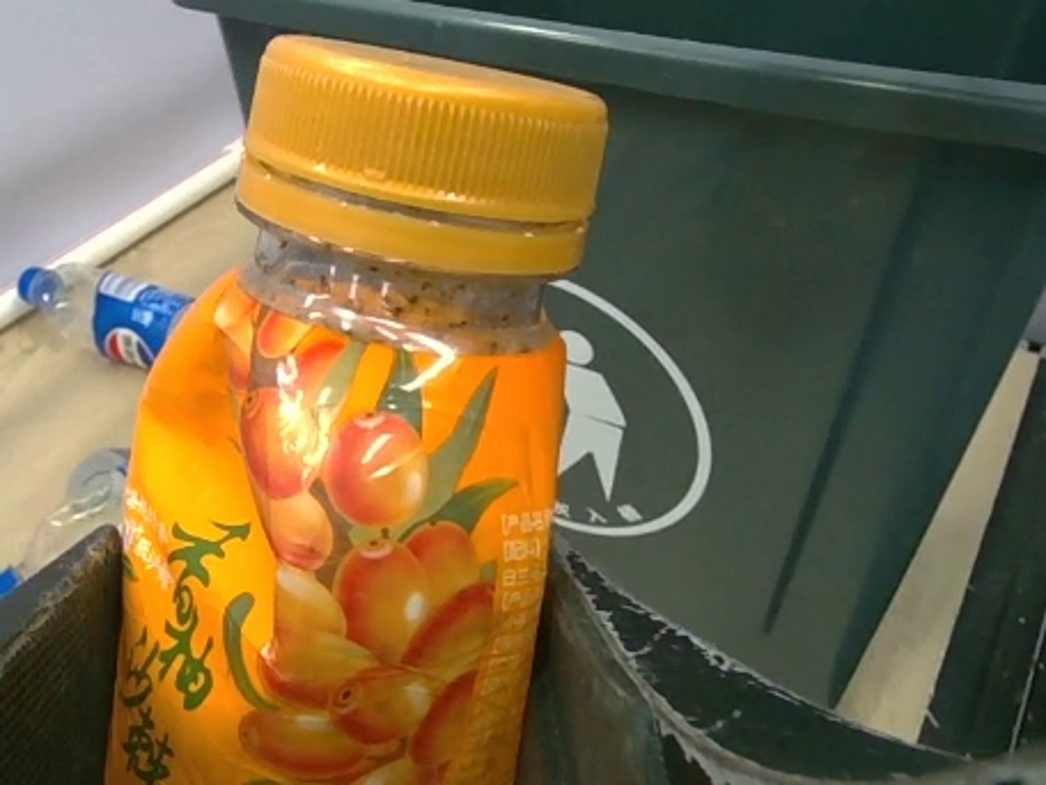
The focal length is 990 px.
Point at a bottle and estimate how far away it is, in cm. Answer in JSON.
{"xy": [349, 407], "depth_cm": 10.1}
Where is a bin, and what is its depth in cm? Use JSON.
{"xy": [891, 21], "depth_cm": 46.4}
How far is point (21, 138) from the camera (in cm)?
78.8
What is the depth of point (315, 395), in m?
0.10
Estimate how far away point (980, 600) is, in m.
0.53
